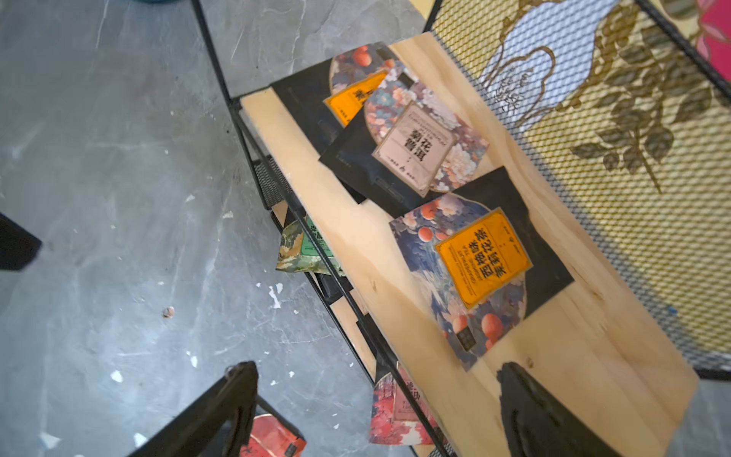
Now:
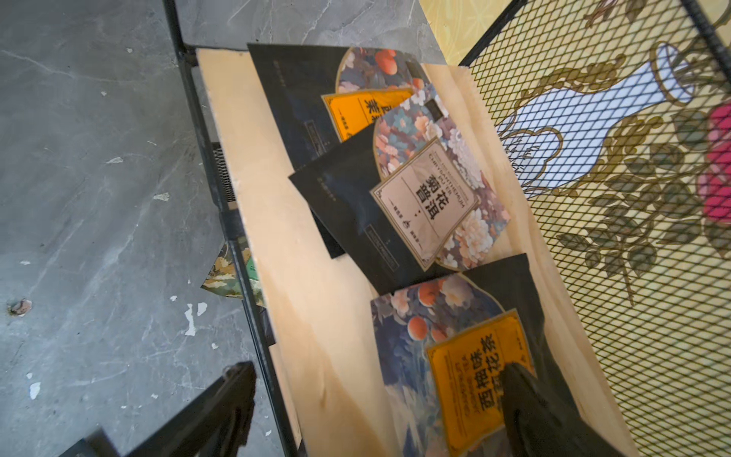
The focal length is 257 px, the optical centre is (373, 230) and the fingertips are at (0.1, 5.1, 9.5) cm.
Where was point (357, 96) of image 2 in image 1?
[347, 91]
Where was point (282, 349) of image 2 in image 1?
[342, 263]
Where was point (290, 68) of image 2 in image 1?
[299, 89]
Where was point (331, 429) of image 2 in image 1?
[383, 302]
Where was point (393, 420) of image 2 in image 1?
[421, 290]
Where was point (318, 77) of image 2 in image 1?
[318, 88]
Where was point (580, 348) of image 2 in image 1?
[568, 226]
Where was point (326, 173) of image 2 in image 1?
[340, 150]
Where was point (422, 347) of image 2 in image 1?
[431, 245]
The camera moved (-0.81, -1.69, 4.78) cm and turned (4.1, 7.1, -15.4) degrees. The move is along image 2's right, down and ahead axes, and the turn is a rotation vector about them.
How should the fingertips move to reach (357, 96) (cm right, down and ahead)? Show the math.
In image 1: (347, 91)
Lens distortion: small, but non-square pixels can throw off triangulation
Depth ≈ 11.2 cm
Right of the camera ≈ -0.7 cm
Down from the camera ≈ -5.5 cm
Offset = (right, down, depth) - fingertips = (-0.7, -5.5, 11.2) - (0.1, 5.1, 9.5) = (-0.8, -10.6, 1.7) cm
If I closed now, would that point be between the fingertips? no
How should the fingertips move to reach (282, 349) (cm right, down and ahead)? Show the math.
In image 1: (342, 263)
Lens distortion: small
Corrected for the turn = (342, 263) rotated by (-4.1, -7.1, 15.4) degrees = (298, 269)
Parallax in y = 269 - 349 = -80 px
Pixels from centre = 269 - 230 = 39 px
Depth = (focal length × move down - pixels from centre × move ahead) / parallax = (257 × (-1.69) - 39 × 4.78) / (-80) = (-434.33 - 186.42) / (-80) = -620.75 / (-80) = 7.8 cm
Right of the camera ≈ -2.8 cm
Down from the camera ≈ 3.3 cm
Offset = (right, down, depth) - fingertips = (-2.8, 3.3, 7.8) - (0.1, 5.1, 9.5) = (-2.9, -1.8, -1.7) cm
If I closed now, would that point be between the fingertips? no
